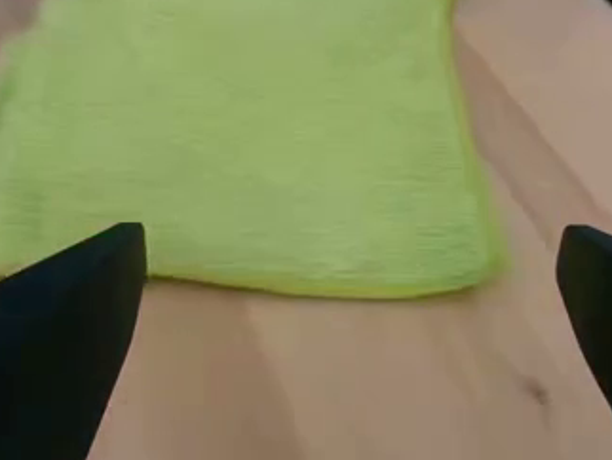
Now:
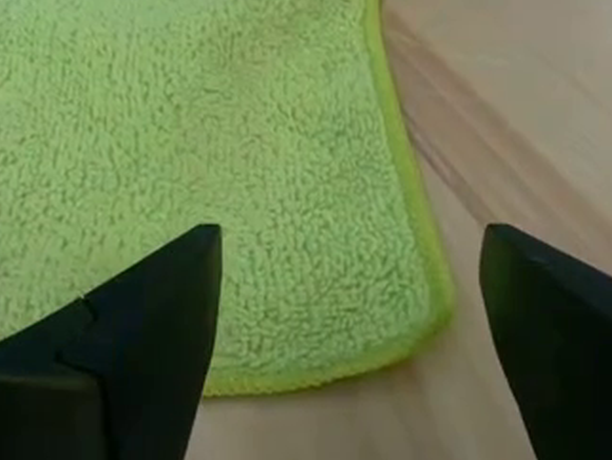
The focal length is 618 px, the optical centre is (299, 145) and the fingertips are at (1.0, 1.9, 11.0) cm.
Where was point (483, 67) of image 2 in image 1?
[526, 88]
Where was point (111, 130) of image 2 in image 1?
[257, 100]
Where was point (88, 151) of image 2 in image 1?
[242, 113]
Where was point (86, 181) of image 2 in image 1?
[243, 136]
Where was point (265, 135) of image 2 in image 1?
[369, 120]
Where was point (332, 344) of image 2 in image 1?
[420, 272]
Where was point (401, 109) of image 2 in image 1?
[467, 114]
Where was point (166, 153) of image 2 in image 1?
[299, 123]
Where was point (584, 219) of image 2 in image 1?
[591, 211]
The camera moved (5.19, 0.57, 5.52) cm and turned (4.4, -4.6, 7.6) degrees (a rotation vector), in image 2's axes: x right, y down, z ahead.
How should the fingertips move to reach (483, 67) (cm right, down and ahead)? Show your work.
Same point in image 1: (526, 88)
Lens distortion: small
Corrected for the turn = (526, 88) rotated by (-4.4, 4.6, -7.6) degrees = (576, 101)
Shift in x = 576 - 483 = 93 px
Pixels from centre = 576 - 299 = 277 px
Depth = (focal length * move right - pixels from centre * move ahead) / shift = (618 * 5.19 - 277 * 5.52) / 93 = (3207.42 - 1529.04) / 93 = 1678.38 / 93 = 18.0 cm
Right of the camera = (x - centre x) * depth / focal length = (483 - 299) * 18.0 / 618 = 5.4 cm
Down from the camera = (y - centre y) * depth / focal length = (67 - 145) * 18.0 / 618 = -2.3 cm
From the fingertips = (right, down, depth) - fingertips = (5.4, -2.3, 18.0) - (1.0, 1.9, 11.0) = (4.4, -4.2, 7.0) cm
Is that point where the fingertips would close? no
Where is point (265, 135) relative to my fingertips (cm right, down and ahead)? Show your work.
Same point in image 1: (369, 120)
Lens distortion: small
Corrected for the turn = (369, 120) rotated by (-4.4, 4.6, -7.6) degrees = (419, 155)
Shift in x = 419 - 265 = 154 px
Pixels from centre = 419 - 299 = 120 px
Depth = (focal length * move right - pixels from centre * move ahead) / shift = (618 * 5.19 - 120 * 5.52) / 154 = (3207.42 - 662.4) / 154 = 2545.02 / 154 = 16.5 cm
Right of the camera = (x - centre x) * depth / focal length = (265 - 299) * 16.5 / 618 = -0.9 cm
Down from the camera = (y - centre y) * depth / focal length = (135 - 145) * 16.5 / 618 = -0.3 cm
From the fingertips = (right, down, depth) - fingertips = (-0.9, -0.3, 16.5) - (1.0, 1.9, 11.0) = (-1.9, -2.2, 5.5) cm
Is that point where the fingertips would close? no
